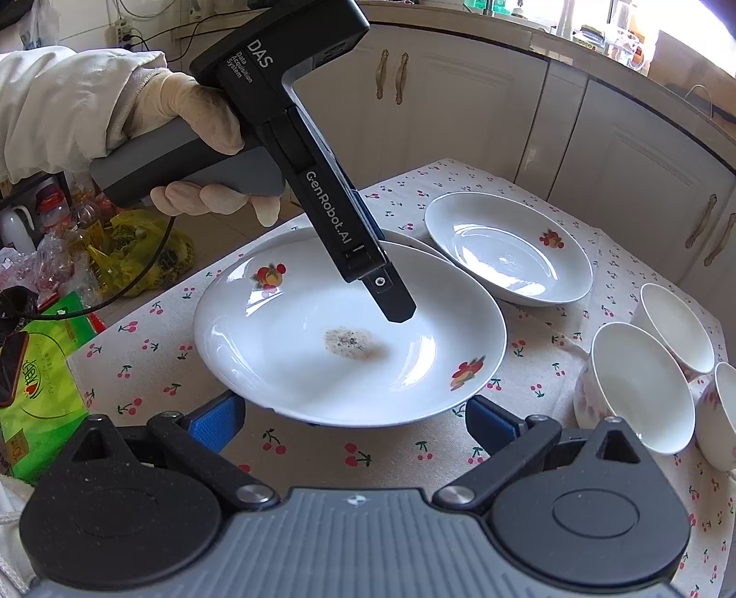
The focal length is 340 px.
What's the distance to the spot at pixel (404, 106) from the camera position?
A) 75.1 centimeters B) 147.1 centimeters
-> A
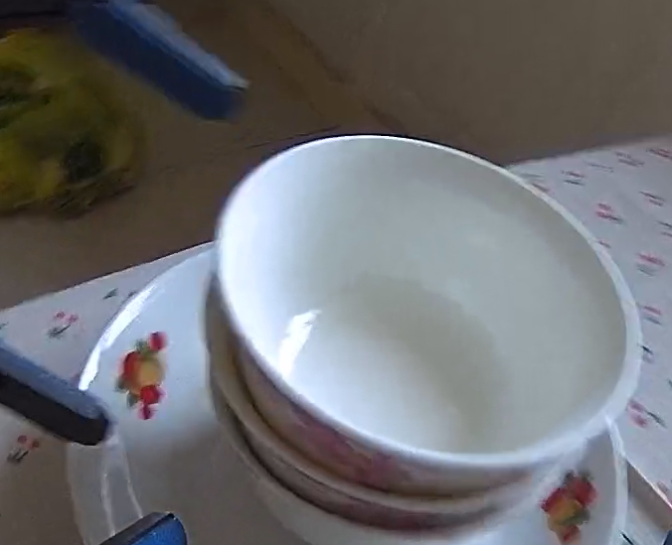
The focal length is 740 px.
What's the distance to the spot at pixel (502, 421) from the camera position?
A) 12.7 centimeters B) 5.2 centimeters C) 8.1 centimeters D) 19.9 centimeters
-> D
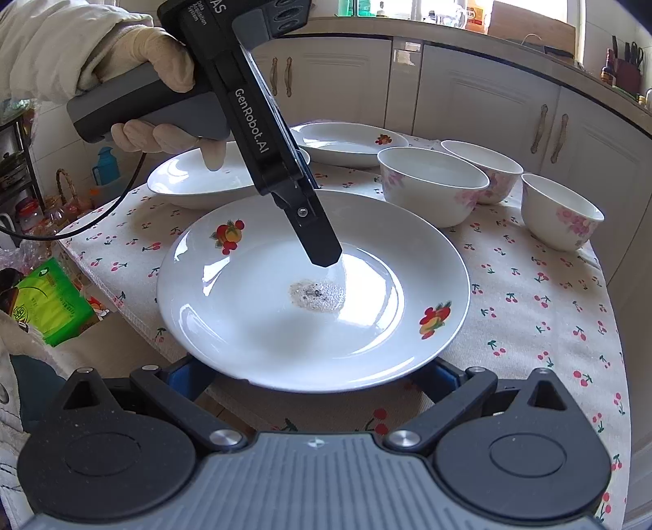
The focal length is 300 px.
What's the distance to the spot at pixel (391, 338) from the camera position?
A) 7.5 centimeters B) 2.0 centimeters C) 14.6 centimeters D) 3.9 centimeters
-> C
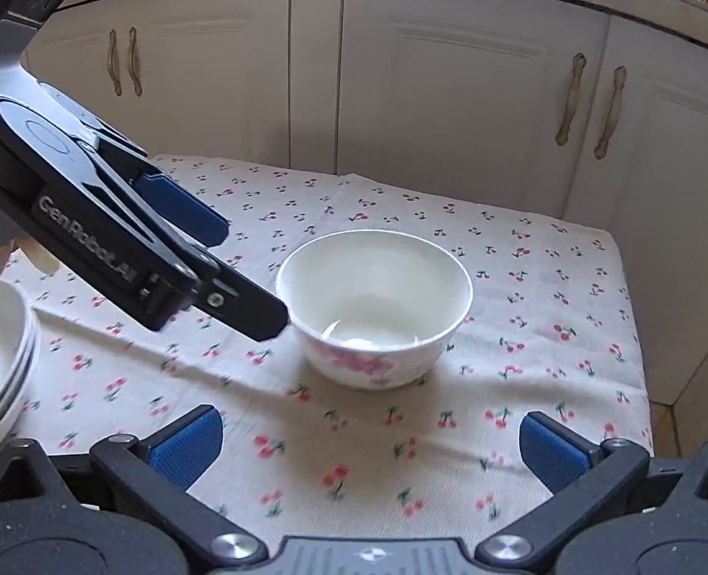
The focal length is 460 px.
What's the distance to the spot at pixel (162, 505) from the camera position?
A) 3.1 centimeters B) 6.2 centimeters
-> B
